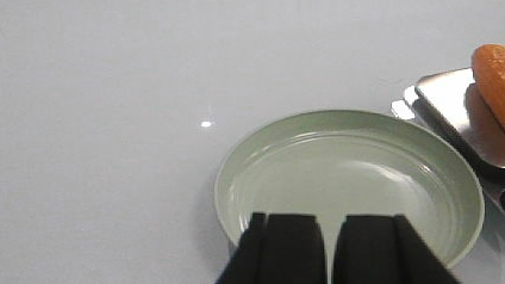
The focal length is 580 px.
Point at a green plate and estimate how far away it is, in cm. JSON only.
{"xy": [329, 165], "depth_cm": 48.4}
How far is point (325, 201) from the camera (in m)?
0.451
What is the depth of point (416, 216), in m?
0.438
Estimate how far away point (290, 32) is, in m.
0.698
